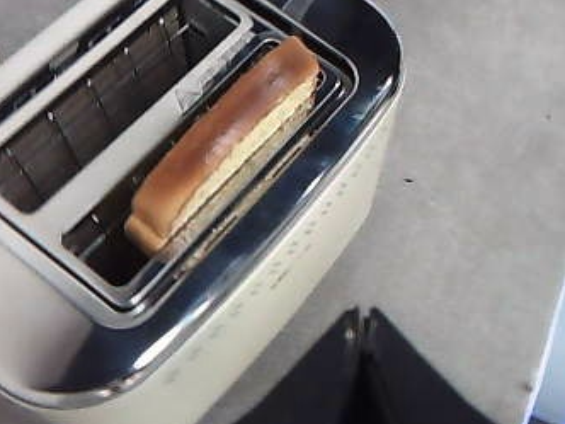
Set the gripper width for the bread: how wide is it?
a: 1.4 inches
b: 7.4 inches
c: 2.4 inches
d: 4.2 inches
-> a: 1.4 inches
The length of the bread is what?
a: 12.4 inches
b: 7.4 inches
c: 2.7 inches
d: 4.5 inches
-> d: 4.5 inches
